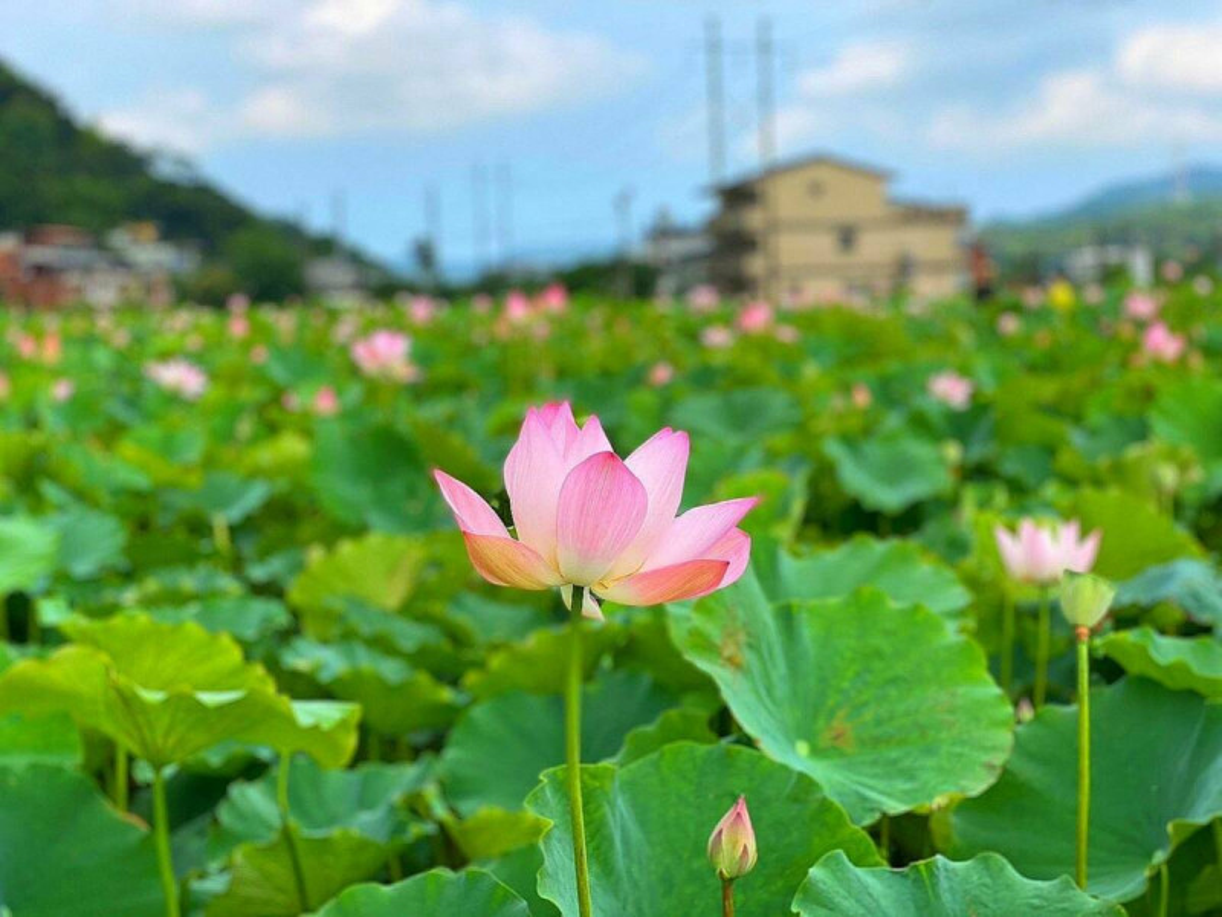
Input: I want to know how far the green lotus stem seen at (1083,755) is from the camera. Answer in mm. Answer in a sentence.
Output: From the viewpoint of this photo, the green lotus stem seen at (1083,755) is 1609 mm away.
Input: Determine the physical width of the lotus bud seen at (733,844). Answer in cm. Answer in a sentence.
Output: In reality, the lotus bud seen at (733,844) is 3.0 cm wide.
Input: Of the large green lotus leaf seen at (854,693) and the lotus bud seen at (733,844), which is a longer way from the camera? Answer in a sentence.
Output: Between the large green lotus leaf seen at (854,693) and the lotus bud seen at (733,844), the object deeper in the scene is the large green lotus leaf.
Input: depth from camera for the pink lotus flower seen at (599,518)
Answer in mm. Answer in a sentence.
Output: The pink lotus flower seen at (599,518) has a depth from the camera of 1365 mm.
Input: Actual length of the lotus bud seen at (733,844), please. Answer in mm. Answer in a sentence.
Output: The real-world length of the lotus bud seen at (733,844) comes to approximately 55 mm.
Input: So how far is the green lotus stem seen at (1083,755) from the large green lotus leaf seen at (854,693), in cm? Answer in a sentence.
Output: Taking depth into account, the green lotus stem seen at (1083,755) and the large green lotus leaf seen at (854,693) are 27.2 cm apart.
